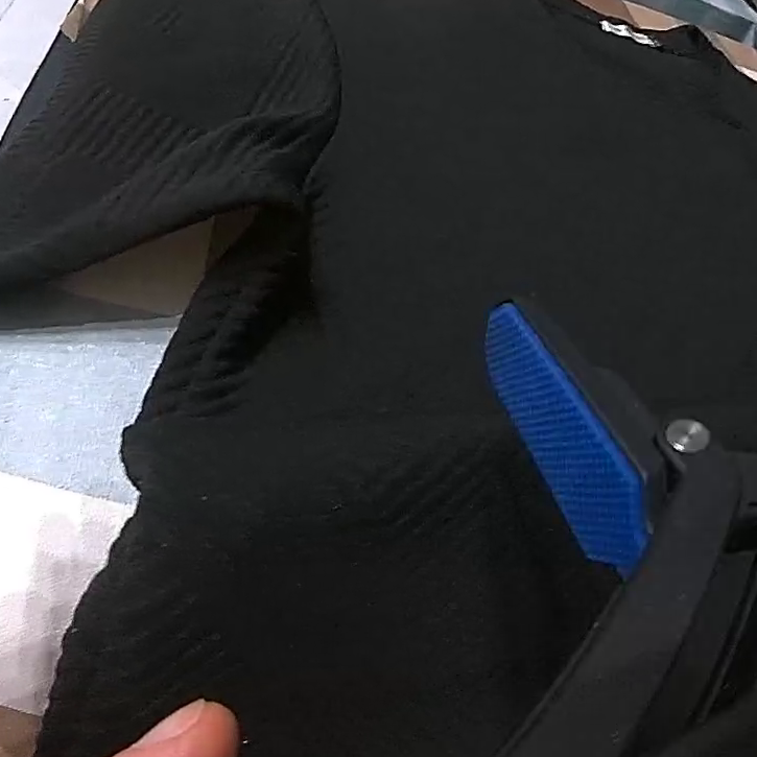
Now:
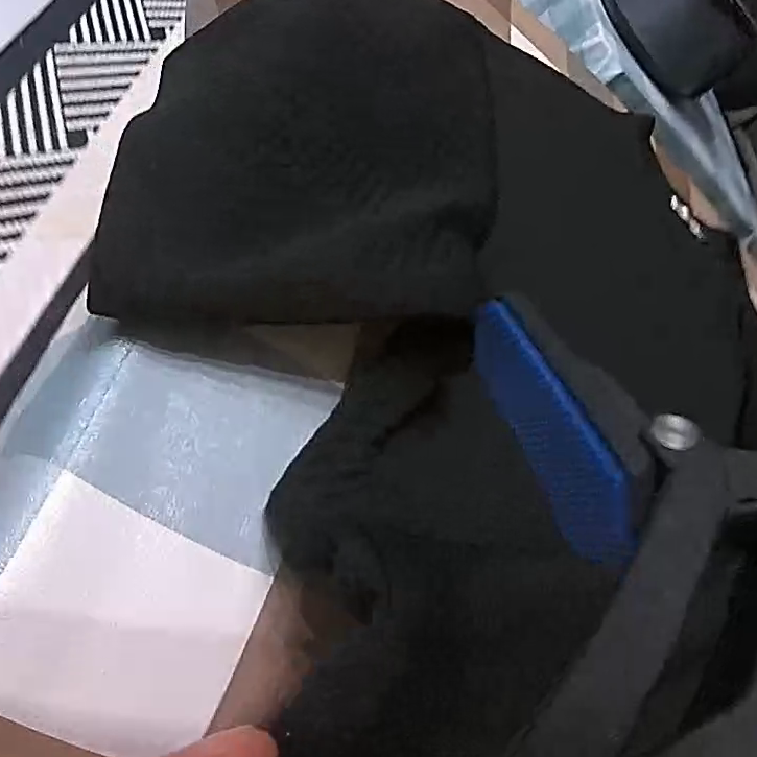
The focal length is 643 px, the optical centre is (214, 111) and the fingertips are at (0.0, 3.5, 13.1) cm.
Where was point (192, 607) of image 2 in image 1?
[80, 557]
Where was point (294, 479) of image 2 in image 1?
[152, 412]
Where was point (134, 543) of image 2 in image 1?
[7, 502]
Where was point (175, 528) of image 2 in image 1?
[45, 482]
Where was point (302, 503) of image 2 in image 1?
[164, 436]
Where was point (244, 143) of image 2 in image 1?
[55, 148]
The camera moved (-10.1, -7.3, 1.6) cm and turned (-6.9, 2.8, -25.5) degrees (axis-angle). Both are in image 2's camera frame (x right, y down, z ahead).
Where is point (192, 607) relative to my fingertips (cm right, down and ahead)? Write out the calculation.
Match in image 1: (80, 557)
Lens distortion: too large to triangulate
Estimated depth ≈ 16.7 cm
Right of the camera ≈ -0.7 cm
Down from the camera ≈ 16.6 cm
From the fingertips = (right, down, depth) − fingertips = (-0.7, 16.6, 16.7) − (0.0, 3.5, 13.1) = (-0.7, 13.1, 3.6) cm
Between the fingers? no
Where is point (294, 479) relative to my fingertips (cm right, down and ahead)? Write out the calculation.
Match in image 1: (152, 412)
Lens distortion: too large to triangulate
Estimated depth ≈ 19.6 cm
Right of the camera ≈ 2.8 cm
Down from the camera ≈ 12.9 cm
From the fingertips = (right, down, depth) − fingertips = (2.8, 12.9, 19.6) − (0.0, 3.5, 13.1) = (2.8, 9.4, 6.5) cm
Between the fingers? no
